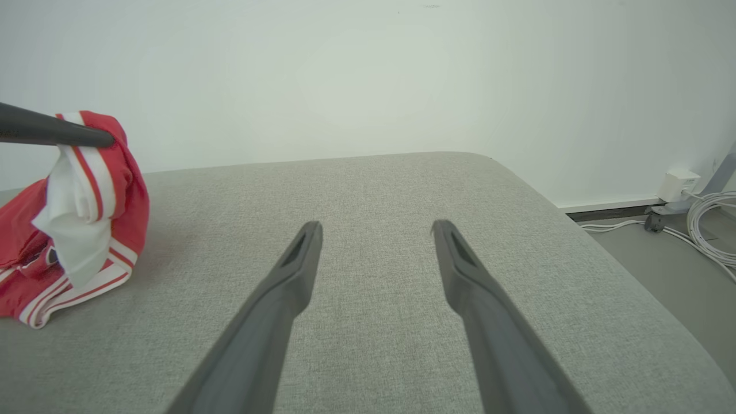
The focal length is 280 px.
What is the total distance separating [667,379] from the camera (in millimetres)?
184

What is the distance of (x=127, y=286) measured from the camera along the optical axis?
24.2 centimetres

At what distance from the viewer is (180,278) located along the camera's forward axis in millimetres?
249

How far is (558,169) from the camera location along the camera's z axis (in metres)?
0.73

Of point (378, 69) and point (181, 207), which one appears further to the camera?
point (378, 69)

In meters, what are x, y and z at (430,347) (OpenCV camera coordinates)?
(0.044, 0.102, 0.201)

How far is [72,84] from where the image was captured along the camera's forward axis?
19.98 inches

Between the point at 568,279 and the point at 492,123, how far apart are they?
0.48 m

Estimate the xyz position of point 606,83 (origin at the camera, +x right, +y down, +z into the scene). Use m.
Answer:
(0.533, -0.274, 0.616)

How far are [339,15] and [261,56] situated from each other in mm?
163

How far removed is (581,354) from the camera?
19.6 centimetres

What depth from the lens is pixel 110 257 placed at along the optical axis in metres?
0.21

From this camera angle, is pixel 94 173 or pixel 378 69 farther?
pixel 378 69

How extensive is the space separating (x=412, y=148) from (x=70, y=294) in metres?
0.59

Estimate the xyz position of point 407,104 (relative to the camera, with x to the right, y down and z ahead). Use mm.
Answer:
(82, -212, 598)

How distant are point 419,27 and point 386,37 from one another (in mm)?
65

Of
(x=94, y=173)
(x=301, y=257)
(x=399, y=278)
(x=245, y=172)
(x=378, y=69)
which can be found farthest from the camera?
(x=378, y=69)

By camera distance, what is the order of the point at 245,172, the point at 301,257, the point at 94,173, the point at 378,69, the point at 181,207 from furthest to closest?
the point at 378,69
the point at 245,172
the point at 181,207
the point at 94,173
the point at 301,257

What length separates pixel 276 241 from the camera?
0.28 meters

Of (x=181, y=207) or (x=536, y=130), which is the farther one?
(x=536, y=130)

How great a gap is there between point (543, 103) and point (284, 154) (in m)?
0.59

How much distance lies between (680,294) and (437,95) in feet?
2.37

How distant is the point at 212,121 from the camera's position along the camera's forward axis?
0.58 metres
